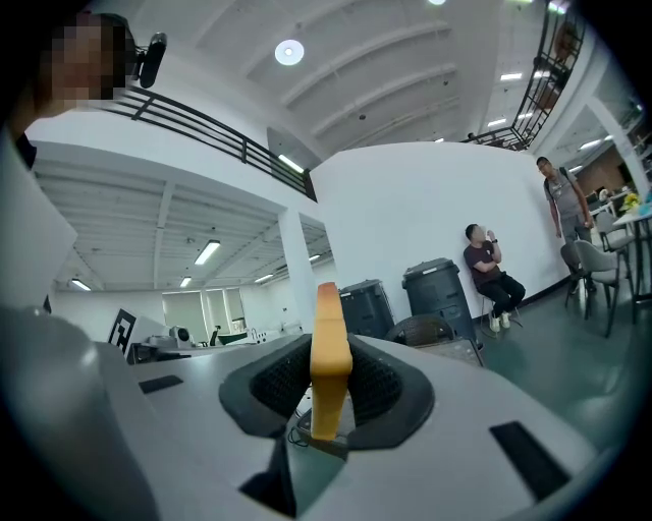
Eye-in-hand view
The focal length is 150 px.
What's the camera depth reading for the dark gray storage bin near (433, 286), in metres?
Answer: About 1.284 m
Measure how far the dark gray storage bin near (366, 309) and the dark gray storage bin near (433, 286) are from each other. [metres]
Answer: About 0.721 m
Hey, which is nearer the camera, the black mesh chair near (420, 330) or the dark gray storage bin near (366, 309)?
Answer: The black mesh chair
